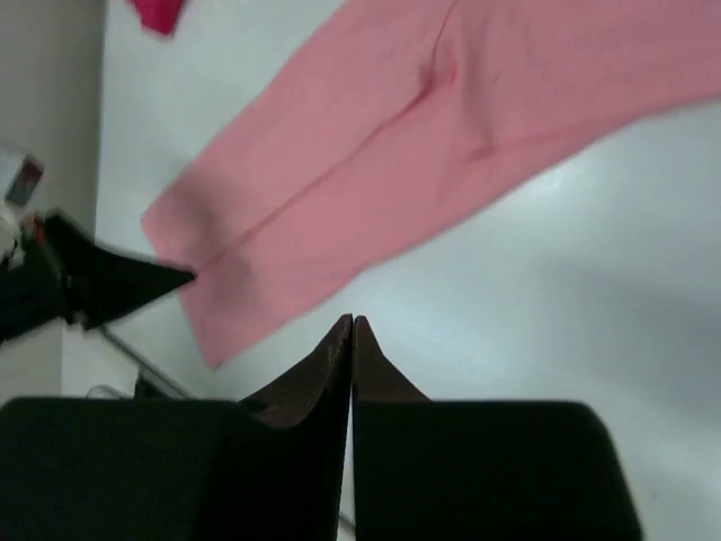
Query: What distance is the pale pink t-shirt located at (383, 158) from the camera at?
Result: About 357 millimetres.
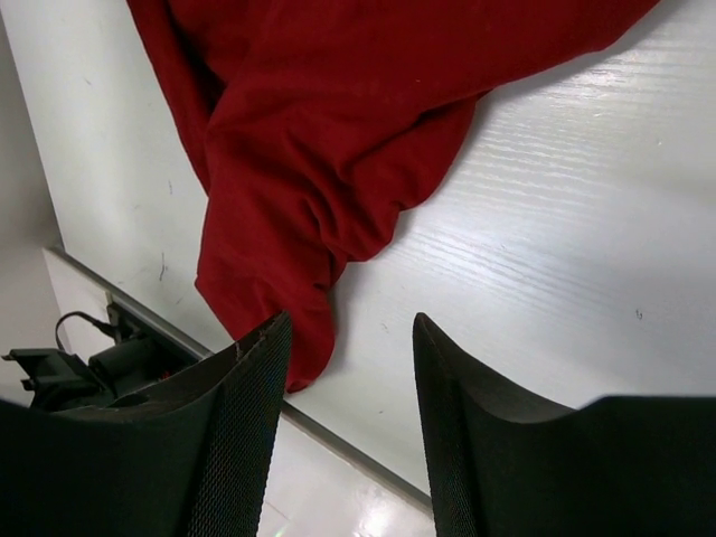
Query: What distance is pixel (251, 497) from the camera at?
Result: About 101 millimetres.
